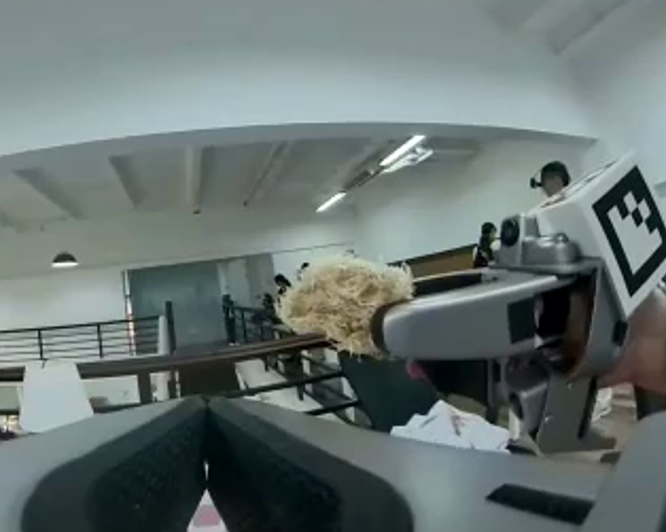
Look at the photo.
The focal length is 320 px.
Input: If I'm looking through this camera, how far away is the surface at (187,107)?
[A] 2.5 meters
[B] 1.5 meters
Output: [B] 1.5 meters
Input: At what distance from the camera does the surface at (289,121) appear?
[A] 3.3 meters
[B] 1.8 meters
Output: [B] 1.8 meters
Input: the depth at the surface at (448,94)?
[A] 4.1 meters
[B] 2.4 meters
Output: [B] 2.4 meters
